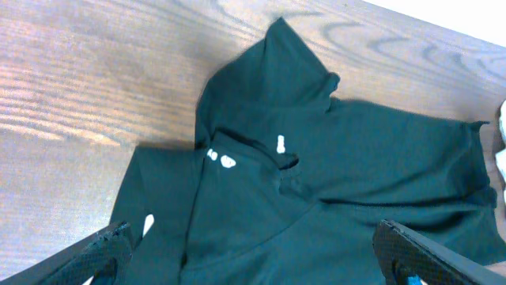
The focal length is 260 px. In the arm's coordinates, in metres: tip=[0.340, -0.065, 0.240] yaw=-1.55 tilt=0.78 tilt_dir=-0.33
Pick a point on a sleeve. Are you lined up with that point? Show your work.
Sleeve: at (156, 193)
Spot straight below the gripper: (191, 218)
Error right in the image ≈ -0.041 m
Error up in the image ≈ 0.029 m
Image right, in the arm's axes = (cos(yaw), sin(yaw)) = (cos(-1.55), sin(-1.55)) = (0.021, -1.000)
Image up, in the arm's axes = (-sin(yaw), cos(yaw)) = (1.000, 0.021)
Move = error right * image right + error up * image up = -0.041 * (0.021, -1.000) + 0.029 * (1.000, 0.021) = (0.028, 0.042) m
New position = tip + move = (0.340, -0.065) + (0.028, 0.042) = (0.368, -0.023) m
Distance to move = sqrt(0.028^2 + 0.042^2) = 0.050 m
Lined up (within 0.02 m)? 0.050 >= 0.02, so no
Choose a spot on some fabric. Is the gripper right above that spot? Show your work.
Fabric: at (267, 214)
Spot straight below the gripper: (191, 218)
Error right in the image ≈ 0.099 m
Error up in the image ≈ 0.006 m
Image right, in the arm's axes = (cos(yaw), sin(yaw)) = (cos(-1.55), sin(-1.55)) = (0.021, -1.000)
Image up, in the arm's axes = (-sin(yaw), cos(yaw)) = (1.000, 0.021)
Move = error right * image right + error up * image up = 0.099 * (0.021, -1.000) + 0.006 * (1.000, 0.021) = (0.008, -0.099) m
New position = tip + move = (0.340, -0.065) + (0.008, -0.099) = (0.348, -0.164) m
Distance to move = sqrt(0.008^2 + (-0.099)^2) = 0.099 m
Lined up (within 0.02 m)? 0.099 >= 0.02, so no
